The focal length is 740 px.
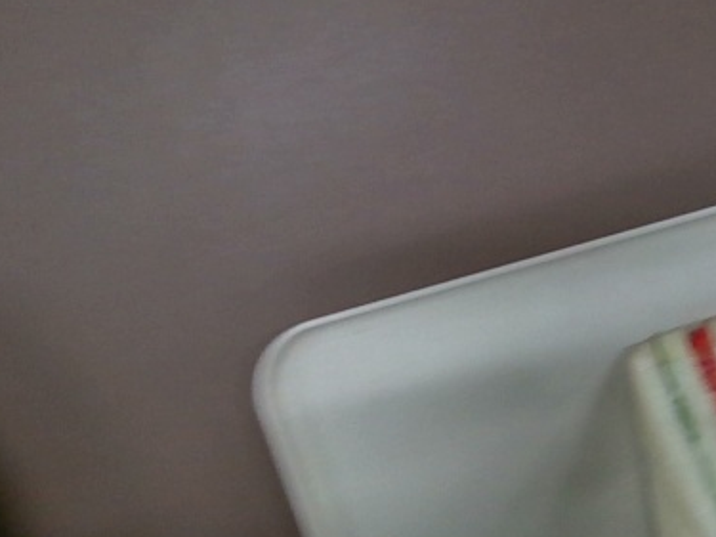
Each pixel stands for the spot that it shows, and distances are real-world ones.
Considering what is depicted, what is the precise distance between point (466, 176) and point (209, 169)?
0.371ft

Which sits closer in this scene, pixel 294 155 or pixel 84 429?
pixel 294 155

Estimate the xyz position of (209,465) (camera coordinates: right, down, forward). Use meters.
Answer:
(-0.071, 0.095, 0.362)

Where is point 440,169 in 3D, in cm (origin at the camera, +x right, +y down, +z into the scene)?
(3.7, -4.3, 32.8)

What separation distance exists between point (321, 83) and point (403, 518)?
20.6 centimetres

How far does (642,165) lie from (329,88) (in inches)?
5.53

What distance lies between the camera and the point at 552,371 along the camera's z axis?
13.18 inches

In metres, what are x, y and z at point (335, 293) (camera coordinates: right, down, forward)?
(-0.010, 0.012, 0.342)

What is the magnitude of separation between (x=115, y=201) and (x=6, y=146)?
0.051 metres

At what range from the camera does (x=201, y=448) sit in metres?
0.361

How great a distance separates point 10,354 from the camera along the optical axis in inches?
14.29

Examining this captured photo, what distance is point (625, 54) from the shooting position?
31.2cm

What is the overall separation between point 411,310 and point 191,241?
103 millimetres

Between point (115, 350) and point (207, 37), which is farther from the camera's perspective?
point (115, 350)

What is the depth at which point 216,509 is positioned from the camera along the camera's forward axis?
36.6 centimetres

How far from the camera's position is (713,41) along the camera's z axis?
0.306 m

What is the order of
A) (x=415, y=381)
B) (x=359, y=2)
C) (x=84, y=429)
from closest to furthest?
(x=359, y=2), (x=415, y=381), (x=84, y=429)

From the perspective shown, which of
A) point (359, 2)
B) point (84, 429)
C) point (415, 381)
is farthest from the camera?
point (84, 429)

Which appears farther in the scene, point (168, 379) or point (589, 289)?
point (168, 379)

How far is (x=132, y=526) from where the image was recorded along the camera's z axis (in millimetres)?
371

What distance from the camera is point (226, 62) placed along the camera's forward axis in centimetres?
33.2

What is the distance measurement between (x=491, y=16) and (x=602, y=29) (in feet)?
0.156

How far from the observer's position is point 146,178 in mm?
343
